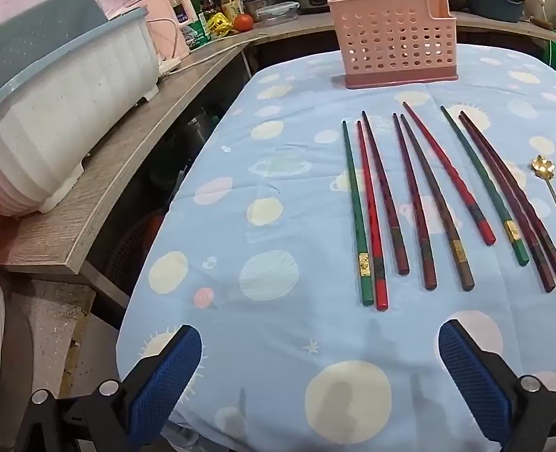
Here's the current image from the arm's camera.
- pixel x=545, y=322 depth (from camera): 12.3 centimetres
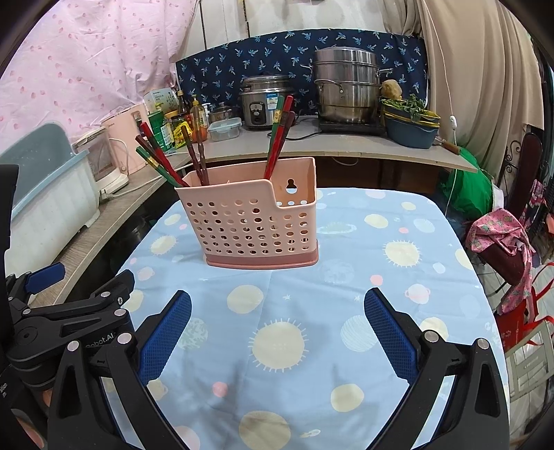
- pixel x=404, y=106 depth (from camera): 55.3 centimetres
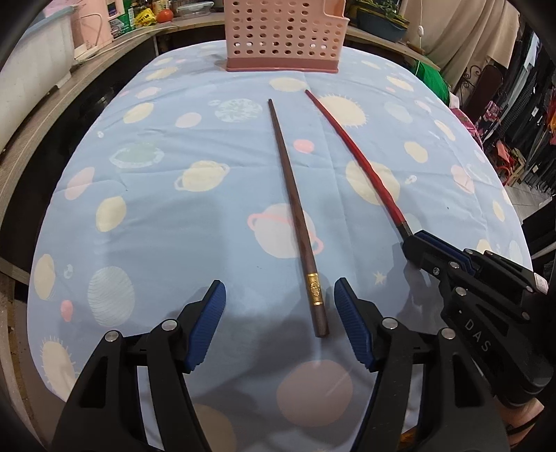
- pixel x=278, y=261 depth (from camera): 13.6 centimetres
